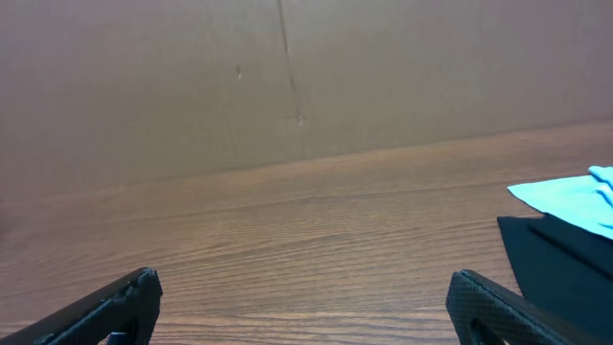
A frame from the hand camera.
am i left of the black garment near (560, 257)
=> yes
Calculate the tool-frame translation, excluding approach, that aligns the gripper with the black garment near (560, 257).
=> right: 9.8 inches / down: 5.1 inches
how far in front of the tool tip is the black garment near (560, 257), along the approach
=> 6.6 inches
